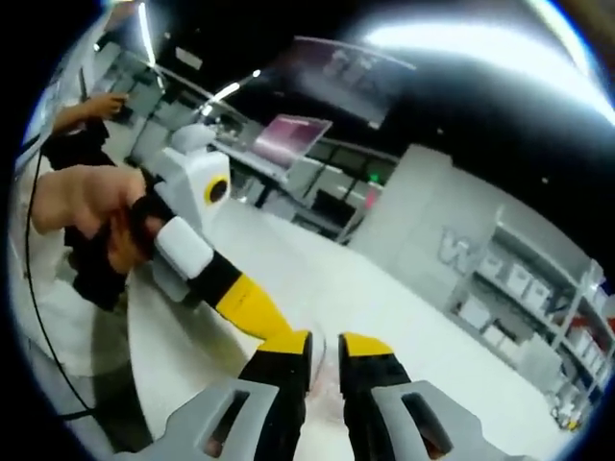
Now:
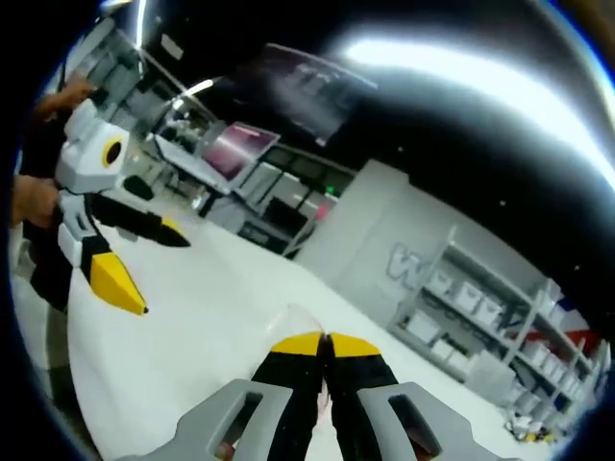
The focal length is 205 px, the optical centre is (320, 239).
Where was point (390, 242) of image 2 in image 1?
[440, 226]
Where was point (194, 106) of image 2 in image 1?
[224, 110]
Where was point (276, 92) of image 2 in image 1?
[317, 82]
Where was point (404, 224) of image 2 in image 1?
[451, 207]
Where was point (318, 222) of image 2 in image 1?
[367, 211]
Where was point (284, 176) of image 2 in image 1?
[327, 169]
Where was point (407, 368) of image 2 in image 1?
[469, 350]
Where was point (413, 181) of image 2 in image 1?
[456, 163]
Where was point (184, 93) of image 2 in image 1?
[211, 99]
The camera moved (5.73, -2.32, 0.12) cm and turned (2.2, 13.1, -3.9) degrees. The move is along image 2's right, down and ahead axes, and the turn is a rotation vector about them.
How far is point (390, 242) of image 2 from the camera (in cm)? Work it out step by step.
Match in image 1: (440, 226)
Lens distortion: too large to triangulate
Depth by eye ≈ 288.1 cm
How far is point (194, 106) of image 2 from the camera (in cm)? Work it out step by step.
Match in image 1: (224, 110)
Lens distortion: too large to triangulate
Depth by eye ≈ 380.8 cm
